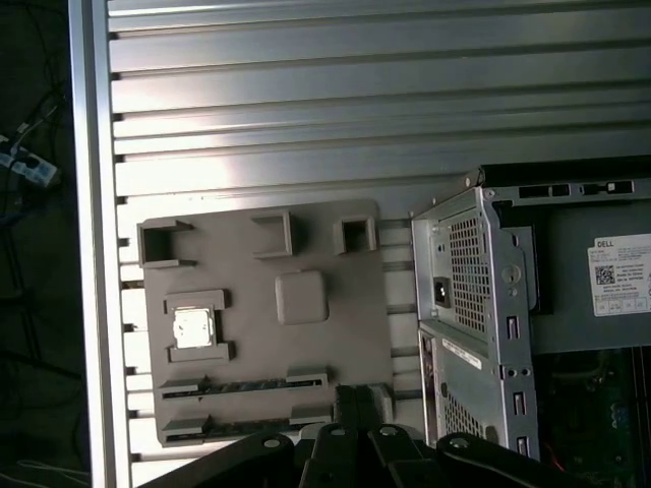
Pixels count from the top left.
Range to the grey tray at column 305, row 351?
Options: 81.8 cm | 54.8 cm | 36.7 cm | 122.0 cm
36.7 cm
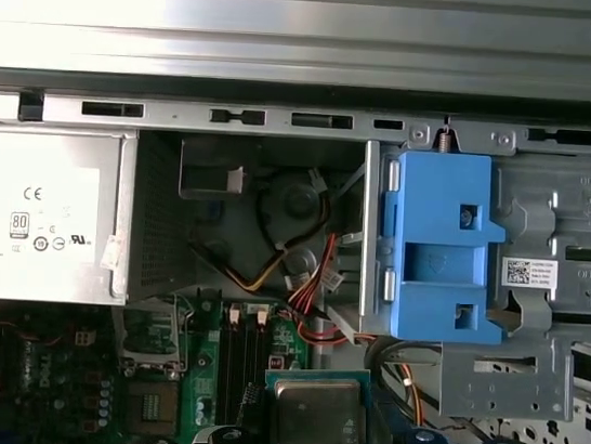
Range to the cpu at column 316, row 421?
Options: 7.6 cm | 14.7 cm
14.7 cm
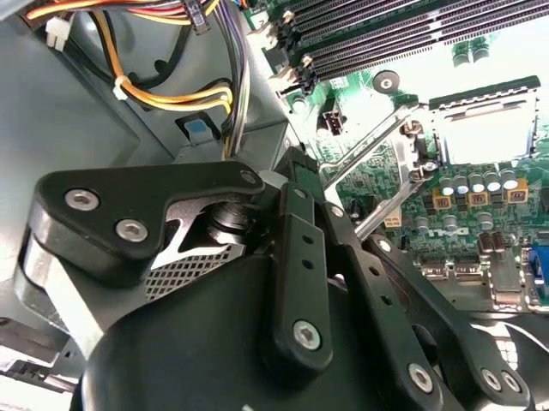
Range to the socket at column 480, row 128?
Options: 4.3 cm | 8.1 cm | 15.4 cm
15.4 cm
